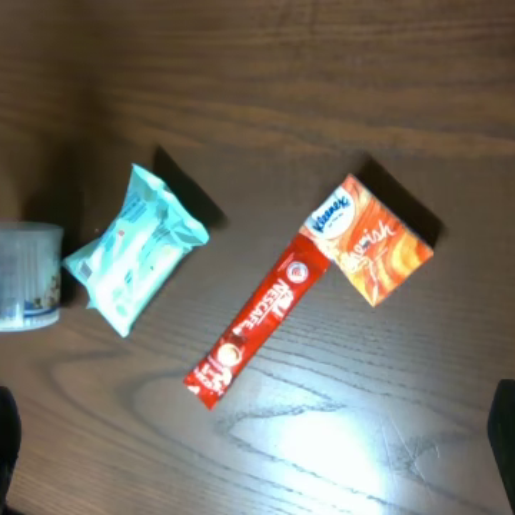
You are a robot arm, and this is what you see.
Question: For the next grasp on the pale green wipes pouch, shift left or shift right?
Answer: left

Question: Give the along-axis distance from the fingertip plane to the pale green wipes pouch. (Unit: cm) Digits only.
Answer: 25.9

